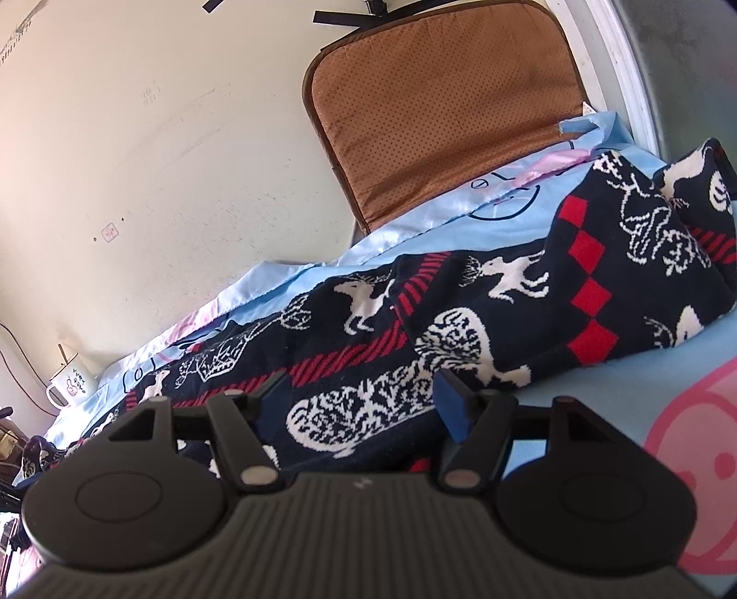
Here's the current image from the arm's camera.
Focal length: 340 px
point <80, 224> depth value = 16 inches
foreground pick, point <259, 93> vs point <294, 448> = Point <294, 448>
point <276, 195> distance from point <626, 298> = 16 inches
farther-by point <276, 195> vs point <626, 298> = 12 inches
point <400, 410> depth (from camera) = 6 inches
